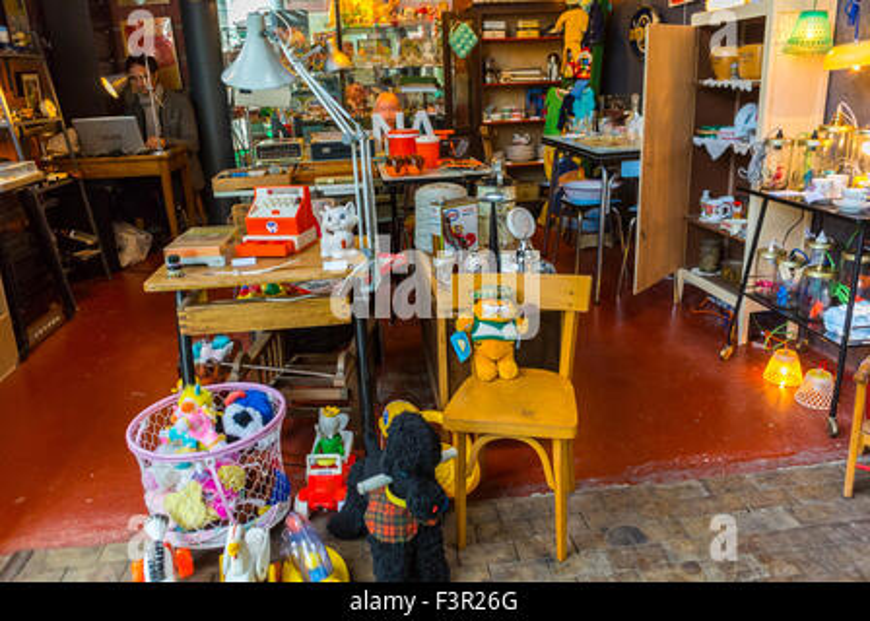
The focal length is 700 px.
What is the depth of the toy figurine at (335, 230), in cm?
258.6
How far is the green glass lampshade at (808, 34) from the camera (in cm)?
304.1
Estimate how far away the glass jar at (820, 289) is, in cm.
309.0
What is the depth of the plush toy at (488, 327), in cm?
233.4
